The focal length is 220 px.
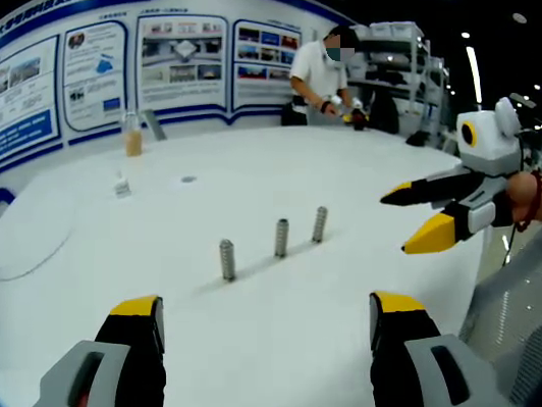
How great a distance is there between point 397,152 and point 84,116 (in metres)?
2.467

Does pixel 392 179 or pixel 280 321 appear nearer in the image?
pixel 280 321

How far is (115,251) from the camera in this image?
0.266 m

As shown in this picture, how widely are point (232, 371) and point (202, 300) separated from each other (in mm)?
93

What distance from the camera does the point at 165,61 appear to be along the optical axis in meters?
1.558

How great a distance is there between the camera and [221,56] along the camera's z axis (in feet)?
6.045

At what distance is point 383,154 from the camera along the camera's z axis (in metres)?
0.858

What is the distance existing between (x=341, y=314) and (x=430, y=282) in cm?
15.4

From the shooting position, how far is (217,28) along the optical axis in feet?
5.400

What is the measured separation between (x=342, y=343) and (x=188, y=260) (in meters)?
0.218

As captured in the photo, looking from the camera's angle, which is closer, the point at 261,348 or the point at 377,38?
the point at 261,348

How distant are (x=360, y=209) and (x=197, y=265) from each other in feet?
1.068

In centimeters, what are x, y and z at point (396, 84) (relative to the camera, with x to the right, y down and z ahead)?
(132.0, -121.2, 171.0)

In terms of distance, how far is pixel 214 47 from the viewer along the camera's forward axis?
1.750 m

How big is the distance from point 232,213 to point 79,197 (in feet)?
1.419

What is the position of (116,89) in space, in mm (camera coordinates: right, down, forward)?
(-1421, -1048, 1412)

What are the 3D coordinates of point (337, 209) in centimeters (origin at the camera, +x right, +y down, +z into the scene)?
(13.2, 1.3, 41.4)

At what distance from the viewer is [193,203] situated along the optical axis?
0.411 meters

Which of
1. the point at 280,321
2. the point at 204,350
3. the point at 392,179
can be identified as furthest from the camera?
the point at 392,179

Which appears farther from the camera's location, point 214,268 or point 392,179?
point 392,179

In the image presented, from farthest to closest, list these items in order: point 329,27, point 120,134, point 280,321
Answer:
point 329,27
point 120,134
point 280,321

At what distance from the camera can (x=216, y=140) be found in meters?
0.912

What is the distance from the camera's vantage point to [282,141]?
3.022 ft
